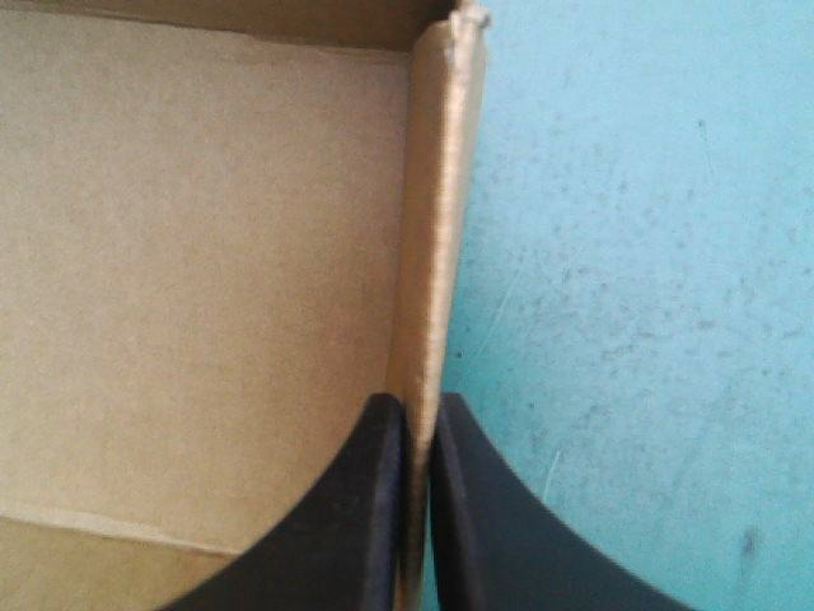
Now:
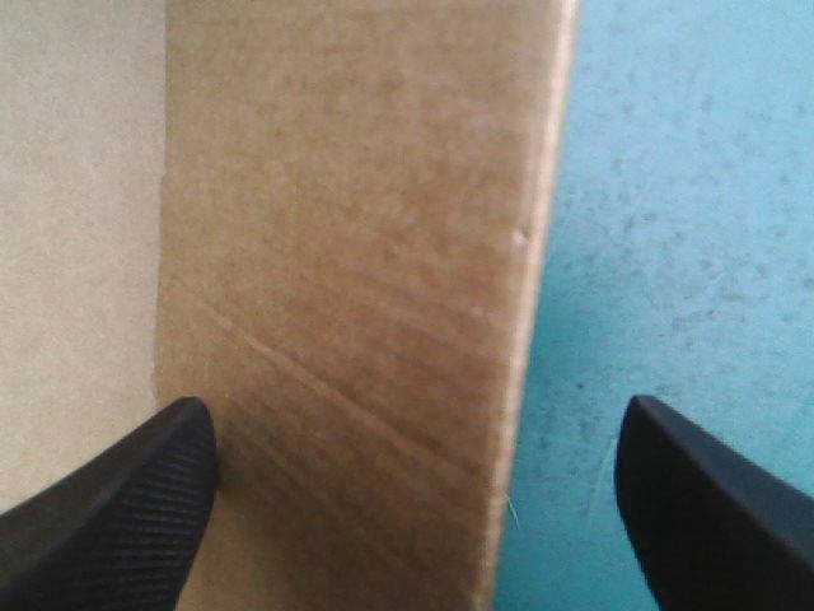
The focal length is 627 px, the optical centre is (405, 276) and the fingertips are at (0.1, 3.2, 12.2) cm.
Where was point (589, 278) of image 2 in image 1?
[537, 317]
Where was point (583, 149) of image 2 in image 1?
[532, 218]
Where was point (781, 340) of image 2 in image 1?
[685, 370]
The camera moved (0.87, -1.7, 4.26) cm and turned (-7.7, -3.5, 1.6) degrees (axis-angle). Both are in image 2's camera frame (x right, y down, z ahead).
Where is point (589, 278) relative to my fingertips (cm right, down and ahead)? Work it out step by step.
Match in image 1: (537, 317)
Lens distortion: small
Without the rotation = (537, 317) rotated by (7.7, 3.5, -1.6) degrees = (578, 228)
Parallax in y = 228 - 278 = -50 px
Pixels from centre = 228 - 276 = -48 px
Depth = (focal length * move down - pixels from centre * move ahead) / parallax = (627 * (-1.7) - (-48) * 4.26) / (-50) = (-1065.9 - (-204.48)) / (-50) = -861.42 / (-50) = 17.2 cm
Right of the camera = (x - centre x) * depth / focal length = (589 - 405) * 17.2 / 627 = 5.0 cm
Down from the camera = (y - centre y) * depth / focal length = (278 - 276) * 17.2 / 627 = 0.1 cm
From the fingertips = (right, down, depth) - fingertips = (5.0, 0.1, 17.2) - (0.1, 3.2, 12.2) = (4.9, -3.1, 5.0) cm
Between the fingers? no
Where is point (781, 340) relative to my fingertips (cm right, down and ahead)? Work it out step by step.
Match in image 1: (685, 370)
Lens distortion: small
Without the rotation = (685, 370) rotated by (7.7, 3.5, -1.6) degrees = (731, 278)
Parallax in y = 278 - 340 = -62 px
Pixels from centre = 278 - 276 = 2 px
Depth = (focal length * move down - pixels from centre * move ahead) / parallax = (627 * (-1.7) - 2 * 4.26) / (-62) = (-1065.9 - 8.52) / (-62) = -1074.42 / (-62) = 17.3 cm
Right of the camera = (x - centre x) * depth / focal length = (781 - 405) * 17.3 / 627 = 10.4 cm
Down from the camera = (y - centre y) * depth / focal length = (340 - 276) * 17.3 / 627 = 1.8 cm
From the fingertips = (right, down, depth) - fingertips = (10.4, 1.8, 17.3) - (0.1, 3.2, 12.2) = (10.3, -1.4, 5.1) cm
Between the fingers? no
